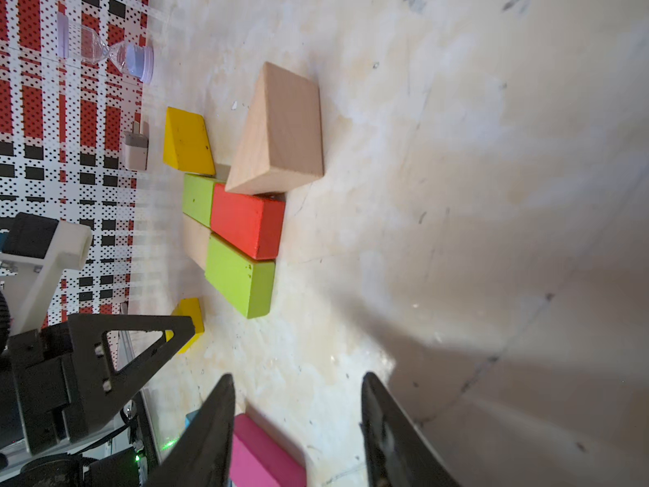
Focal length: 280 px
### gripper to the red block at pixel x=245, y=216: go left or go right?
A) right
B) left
B

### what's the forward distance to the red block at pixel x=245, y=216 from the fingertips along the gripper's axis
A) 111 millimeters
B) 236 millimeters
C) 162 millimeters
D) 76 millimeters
D

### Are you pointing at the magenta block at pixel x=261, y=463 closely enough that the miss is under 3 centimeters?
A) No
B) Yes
A

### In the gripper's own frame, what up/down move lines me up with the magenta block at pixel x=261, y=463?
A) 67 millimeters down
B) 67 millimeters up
A

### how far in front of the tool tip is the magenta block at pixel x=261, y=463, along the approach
13 millimeters

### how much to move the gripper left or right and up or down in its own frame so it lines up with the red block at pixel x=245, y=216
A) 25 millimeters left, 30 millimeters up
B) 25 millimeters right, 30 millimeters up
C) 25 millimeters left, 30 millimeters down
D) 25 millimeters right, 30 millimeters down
A

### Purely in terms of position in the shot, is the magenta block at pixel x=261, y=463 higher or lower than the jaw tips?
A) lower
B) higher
A

